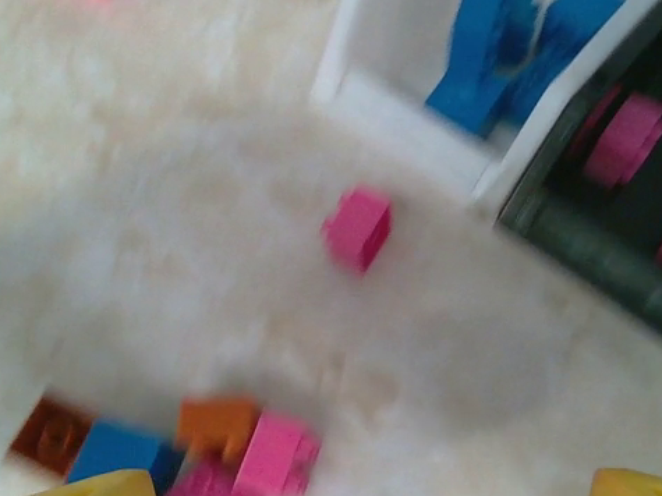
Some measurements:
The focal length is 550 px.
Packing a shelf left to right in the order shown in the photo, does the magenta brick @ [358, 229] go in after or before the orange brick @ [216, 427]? after
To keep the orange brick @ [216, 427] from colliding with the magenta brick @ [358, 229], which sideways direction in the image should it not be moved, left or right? right
